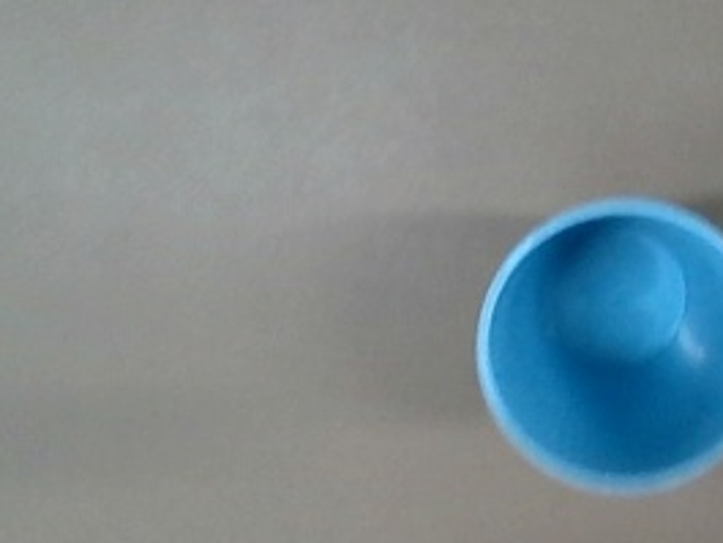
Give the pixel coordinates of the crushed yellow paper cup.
This photo doesn't show any crushed yellow paper cup.

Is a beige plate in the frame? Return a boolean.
False

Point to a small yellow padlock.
I can't tell, because I don't see any small yellow padlock.

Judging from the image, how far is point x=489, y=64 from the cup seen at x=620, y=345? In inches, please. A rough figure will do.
About 5 in.

